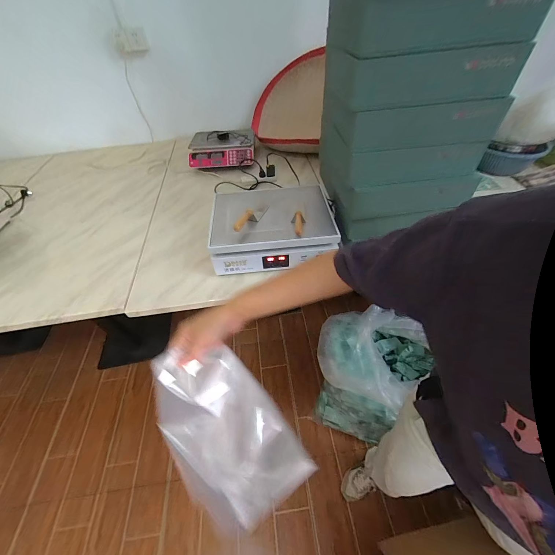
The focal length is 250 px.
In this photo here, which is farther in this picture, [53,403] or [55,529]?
[53,403]

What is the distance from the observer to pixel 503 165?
3.969 ft

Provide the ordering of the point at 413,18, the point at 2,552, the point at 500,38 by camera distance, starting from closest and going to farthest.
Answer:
1. the point at 500,38
2. the point at 413,18
3. the point at 2,552

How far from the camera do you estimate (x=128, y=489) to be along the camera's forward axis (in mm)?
1099

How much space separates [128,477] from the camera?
1134 millimetres

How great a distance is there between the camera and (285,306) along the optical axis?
42.0cm

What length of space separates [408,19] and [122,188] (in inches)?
52.88

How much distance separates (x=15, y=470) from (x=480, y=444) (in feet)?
6.031

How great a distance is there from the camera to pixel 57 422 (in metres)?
1.284

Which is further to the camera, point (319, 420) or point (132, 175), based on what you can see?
point (132, 175)

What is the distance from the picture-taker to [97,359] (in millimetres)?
1464

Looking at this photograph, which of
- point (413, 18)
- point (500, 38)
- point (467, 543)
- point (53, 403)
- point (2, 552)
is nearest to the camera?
point (500, 38)

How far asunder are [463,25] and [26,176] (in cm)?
218.9

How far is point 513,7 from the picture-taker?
47.5 centimetres

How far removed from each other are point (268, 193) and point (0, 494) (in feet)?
5.726

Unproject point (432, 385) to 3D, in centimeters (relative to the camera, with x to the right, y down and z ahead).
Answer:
(28.5, 20.0, 46.8)

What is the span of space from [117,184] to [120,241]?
442 mm

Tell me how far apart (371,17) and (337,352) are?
40.59 inches

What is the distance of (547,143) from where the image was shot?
1.114 meters

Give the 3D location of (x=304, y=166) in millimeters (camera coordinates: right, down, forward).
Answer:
(152, -617, 1406)

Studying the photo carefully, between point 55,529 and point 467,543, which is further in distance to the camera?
point 55,529

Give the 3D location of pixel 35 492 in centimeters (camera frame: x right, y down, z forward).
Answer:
(-103.2, 91.9, 108.1)

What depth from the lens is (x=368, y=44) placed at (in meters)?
0.629
